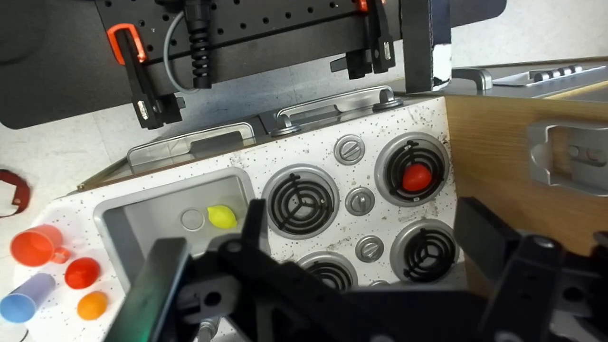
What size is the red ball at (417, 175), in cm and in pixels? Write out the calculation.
Real span ≈ 4.9 cm
Opposite edges: (417, 163), (417, 191)
Span in pixels = 191 − 163 = 28 px
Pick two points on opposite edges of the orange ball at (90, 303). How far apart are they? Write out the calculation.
Real span ≈ 4.1 cm
Opposite edges: (83, 296), (101, 314)
Span in pixels = √((101 − 83)² + (314 − 296)²) = 25 px
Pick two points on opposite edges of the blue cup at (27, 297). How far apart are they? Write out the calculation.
Real span ≈ 4.2 cm
Opposite edges: (19, 286), (37, 309)
Span in pixels = √((37 − 19)² + (309 − 286)²) = 29 px
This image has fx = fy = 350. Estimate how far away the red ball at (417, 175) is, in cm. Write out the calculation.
Depth = focal length × real span ÷ span in pixels = 350 × 4.9 ÷ 28 = 61.3 cm
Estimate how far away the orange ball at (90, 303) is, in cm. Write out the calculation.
Depth = focal length × real span ÷ span in pixels = 350 × 4.1 ÷ 25 = 57.4 cm
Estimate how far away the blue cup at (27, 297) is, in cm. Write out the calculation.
Depth = focal length × real span ÷ span in pixels = 350 × 4.2 ÷ 29 = 50.7 cm
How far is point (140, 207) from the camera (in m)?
0.615
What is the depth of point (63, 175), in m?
1.047
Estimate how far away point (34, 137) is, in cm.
100.9
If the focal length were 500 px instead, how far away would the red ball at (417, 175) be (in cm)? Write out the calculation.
Depth = focal length × real span ÷ span in pixels = 500 × 4.9 ÷ 28 = 87.5 cm
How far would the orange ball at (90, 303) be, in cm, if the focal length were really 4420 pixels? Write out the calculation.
Depth = focal length × real span ÷ span in pixels = 4420 × 4.1 ÷ 25 = 724.9 cm
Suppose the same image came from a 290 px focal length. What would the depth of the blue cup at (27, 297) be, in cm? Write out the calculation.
Depth = focal length × real span ÷ span in pixels = 290 × 4.2 ÷ 29 = 42.0 cm
